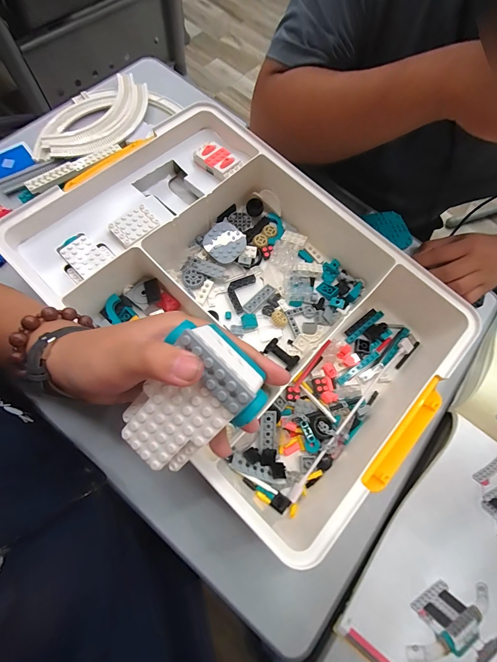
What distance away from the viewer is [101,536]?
0.221m

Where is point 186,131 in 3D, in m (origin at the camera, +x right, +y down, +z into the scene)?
(-0.080, -0.256, 0.382)

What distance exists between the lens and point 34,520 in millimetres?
196

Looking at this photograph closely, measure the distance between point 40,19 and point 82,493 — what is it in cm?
121.7

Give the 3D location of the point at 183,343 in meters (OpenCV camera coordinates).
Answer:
(-0.032, 0.006, 0.149)

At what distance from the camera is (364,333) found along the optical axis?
1.217ft

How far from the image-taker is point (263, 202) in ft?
1.326

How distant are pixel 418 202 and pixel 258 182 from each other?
0.316m

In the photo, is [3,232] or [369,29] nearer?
[3,232]

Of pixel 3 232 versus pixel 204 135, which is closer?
pixel 3 232

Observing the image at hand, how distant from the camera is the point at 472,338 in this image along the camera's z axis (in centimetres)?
30.8

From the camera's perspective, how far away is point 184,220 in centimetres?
33.7

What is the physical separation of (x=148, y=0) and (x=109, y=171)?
1122 millimetres

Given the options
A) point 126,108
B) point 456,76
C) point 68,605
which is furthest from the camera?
point 126,108

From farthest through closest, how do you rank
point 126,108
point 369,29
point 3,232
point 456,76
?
point 126,108, point 369,29, point 3,232, point 456,76

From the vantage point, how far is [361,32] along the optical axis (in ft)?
1.134

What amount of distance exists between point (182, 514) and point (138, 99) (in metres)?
0.585

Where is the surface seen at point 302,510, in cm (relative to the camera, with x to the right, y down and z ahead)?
(5.4, 17.7, 30.3)

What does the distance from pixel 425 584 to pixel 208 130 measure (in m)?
0.574

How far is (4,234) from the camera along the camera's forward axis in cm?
29.9

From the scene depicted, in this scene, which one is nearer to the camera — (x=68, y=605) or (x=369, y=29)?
(x=68, y=605)

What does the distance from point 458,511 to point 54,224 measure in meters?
0.531

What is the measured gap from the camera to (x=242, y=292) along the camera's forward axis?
38.0 centimetres
